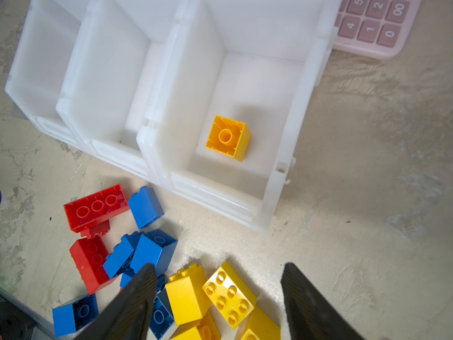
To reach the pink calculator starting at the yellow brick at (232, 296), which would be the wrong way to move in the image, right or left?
Left

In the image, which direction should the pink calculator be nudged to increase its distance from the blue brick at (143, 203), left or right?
Right

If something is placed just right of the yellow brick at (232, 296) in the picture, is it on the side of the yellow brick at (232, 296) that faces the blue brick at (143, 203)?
No

